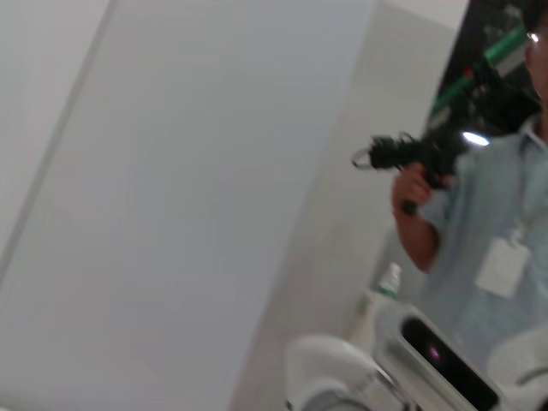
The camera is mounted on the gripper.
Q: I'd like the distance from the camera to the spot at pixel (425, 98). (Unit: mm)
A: 1888 millimeters.
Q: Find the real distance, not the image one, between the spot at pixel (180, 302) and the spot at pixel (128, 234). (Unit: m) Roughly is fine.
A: 0.13 meters.
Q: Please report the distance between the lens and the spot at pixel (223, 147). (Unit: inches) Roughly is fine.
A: 32 inches.
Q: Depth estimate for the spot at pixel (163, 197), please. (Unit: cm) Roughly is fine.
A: 80 centimeters.
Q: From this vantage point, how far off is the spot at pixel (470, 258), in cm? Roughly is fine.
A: 101 centimeters.
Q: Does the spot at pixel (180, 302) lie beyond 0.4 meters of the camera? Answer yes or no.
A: Yes.
